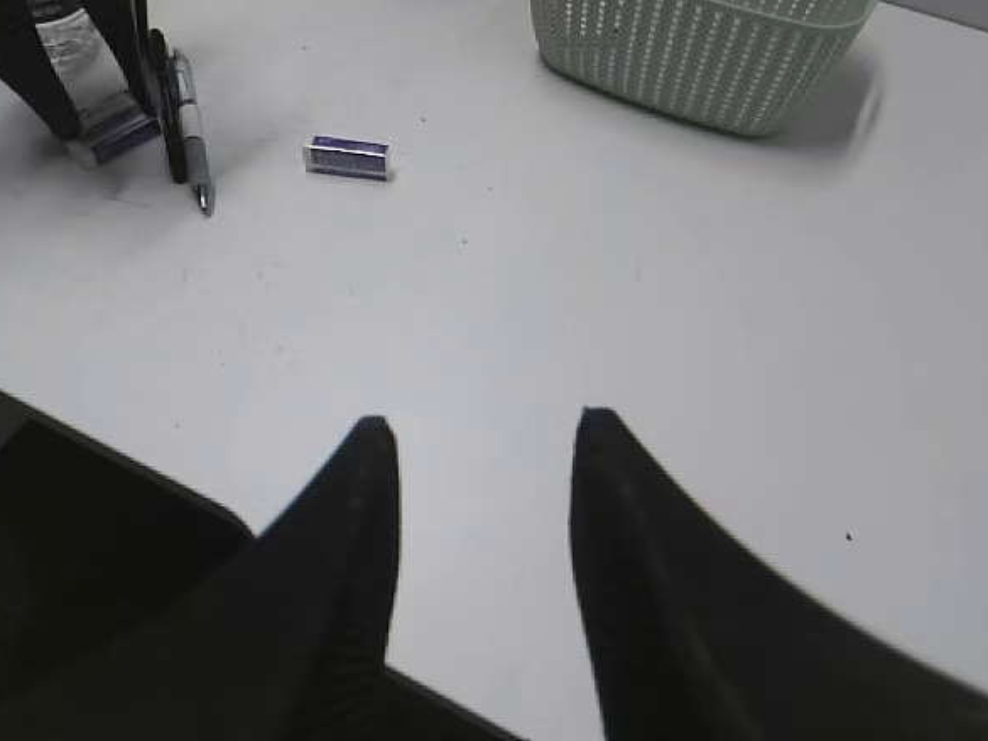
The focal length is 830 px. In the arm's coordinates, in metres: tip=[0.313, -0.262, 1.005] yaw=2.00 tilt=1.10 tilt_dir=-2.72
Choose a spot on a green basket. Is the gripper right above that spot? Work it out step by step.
Green basket: at (715, 16)
Going straight down, the gripper lands: below the picture
Gap right in the picture ≈ 0.131 m
Gap up in the picture ≈ 0.341 m
Picture right, in the arm's axes = (cos(yaw), sin(yaw)) = (cos(2.00), sin(2.00)) = (-0.416, 0.909)
Picture up, in the arm's axes = (-sin(yaw), cos(yaw)) = (-0.909, -0.416)
Move = gap right · picture right + gap up · picture up = 0.131 · (-0.416, 0.909) + 0.341 · (-0.909, -0.416) = (-0.364, -0.023) m
Target = tip + move = (0.313, -0.262) + (-0.364, -0.023) = (-0.051, -0.285) m
Length of the move = √((-0.364)² + (-0.023)²) = 0.365 m
Lined up (within 0.02 m)? 0.365 ≥ 0.02, so no
